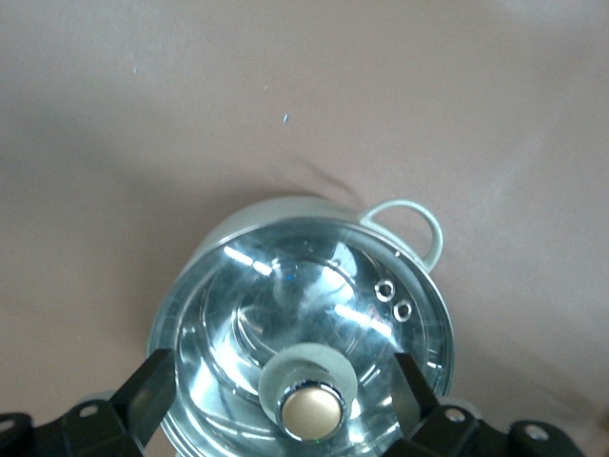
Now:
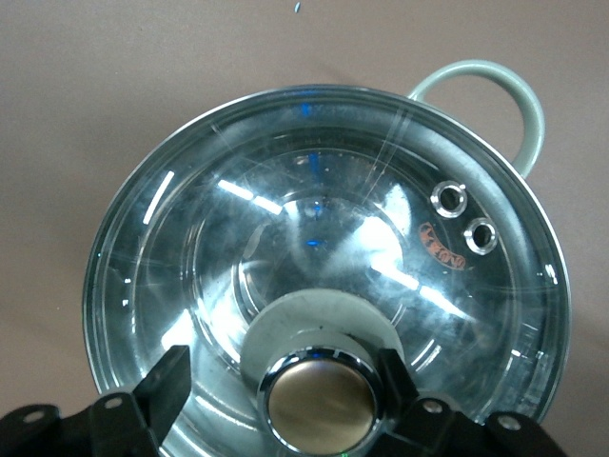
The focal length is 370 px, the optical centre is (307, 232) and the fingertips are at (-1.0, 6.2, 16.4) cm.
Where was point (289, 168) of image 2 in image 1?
[280, 247]
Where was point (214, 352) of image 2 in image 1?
[221, 379]
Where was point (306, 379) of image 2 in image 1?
[303, 399]
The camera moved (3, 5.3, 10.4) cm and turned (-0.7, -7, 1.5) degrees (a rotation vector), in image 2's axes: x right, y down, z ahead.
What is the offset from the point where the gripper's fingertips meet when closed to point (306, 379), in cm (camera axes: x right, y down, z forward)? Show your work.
Same point in image 1: (303, 399)
Lens distortion: small
Without the rotation = (303, 399) rotated by (0.7, 7, -1.5) degrees = (353, 394)
Shift in x = 353 - 306 = 47 px
Pixels from centre = 353 - 307 = 46 px
Depth = (focal length * move right - pixels from centre * move ahead) / shift = (370 * 3 - 46 * 10.4) / 47 = (1110 - 478.4) / 47 = 631.6 / 47 = 13.4 cm
Right of the camera = (x - centre x) * depth / focal length = (306 - 307) * 13.4 / 370 = 0.0 cm
Down from the camera = (y - centre y) * depth / focal length = (379 - 232) * 13.4 / 370 = 5.3 cm
From the fingertips = (right, down, depth) - fingertips = (0.0, 5.3, 13.4) - (-1.0, 6.2, 16.4) = (1.0, -0.9, -3.0) cm
Between the fingers? maybe
